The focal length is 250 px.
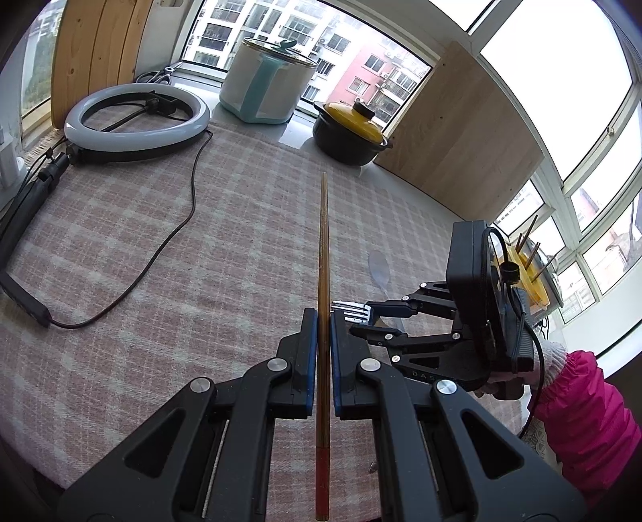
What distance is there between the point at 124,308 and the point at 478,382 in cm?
26.2

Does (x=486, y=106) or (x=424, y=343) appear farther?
(x=486, y=106)

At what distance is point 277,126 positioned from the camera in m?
0.459

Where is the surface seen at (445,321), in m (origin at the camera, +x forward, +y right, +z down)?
(0.347, 0.197, 0.105)

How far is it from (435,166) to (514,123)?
31.6cm

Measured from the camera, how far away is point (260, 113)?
0.387 metres

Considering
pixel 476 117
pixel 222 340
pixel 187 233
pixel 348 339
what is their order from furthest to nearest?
pixel 476 117
pixel 187 233
pixel 222 340
pixel 348 339

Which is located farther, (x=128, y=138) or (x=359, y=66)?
(x=359, y=66)

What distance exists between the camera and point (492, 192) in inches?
26.30

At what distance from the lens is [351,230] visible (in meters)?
0.361

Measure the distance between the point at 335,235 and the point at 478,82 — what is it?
55.5 centimetres

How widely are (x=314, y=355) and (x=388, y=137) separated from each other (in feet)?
1.937

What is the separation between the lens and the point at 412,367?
148mm

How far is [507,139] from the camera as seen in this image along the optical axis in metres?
0.529

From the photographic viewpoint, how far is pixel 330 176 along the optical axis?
1.396 feet

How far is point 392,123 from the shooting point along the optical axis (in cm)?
55.9

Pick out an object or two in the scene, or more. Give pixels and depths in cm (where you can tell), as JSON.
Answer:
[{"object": "pale green cooker", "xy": [269, 86], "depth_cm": 33.6}, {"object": "long wooden chopstick", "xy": [323, 249], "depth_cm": 14.7}, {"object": "yellow lid", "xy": [358, 122], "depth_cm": 43.1}, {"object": "yellow holder", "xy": [530, 277]}, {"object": "ring light", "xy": [137, 121]}]

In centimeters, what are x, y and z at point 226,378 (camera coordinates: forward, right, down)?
(16.6, -7.4, 9.7)
